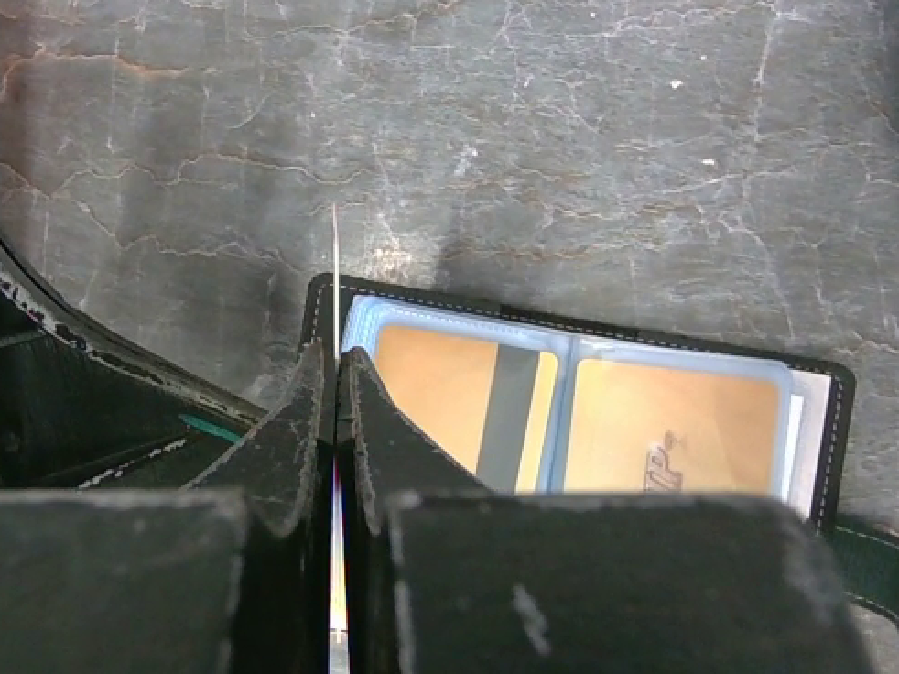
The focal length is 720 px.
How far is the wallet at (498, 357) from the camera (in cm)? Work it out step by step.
Physical size ≈ 16.6 cm
Edge pixels: (312, 282), (837, 496)
Apparent size = √((837 - 312)² + (496 - 282)²) = 567 px
Depth = focal length × physical size / apparent size = 720 × 16.6 / 567 = 21.1 cm
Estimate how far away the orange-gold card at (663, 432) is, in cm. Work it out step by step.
Physical size ≈ 5.6 cm
Edge pixels: (569, 423), (775, 444)
Apparent size = √((775 - 569)² + (444 - 423)²) = 207 px
Depth = focal length × physical size / apparent size = 720 × 5.6 / 207 = 19.5 cm
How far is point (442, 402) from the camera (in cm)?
22.1
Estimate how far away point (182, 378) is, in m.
0.18
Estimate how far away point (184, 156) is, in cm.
26.4
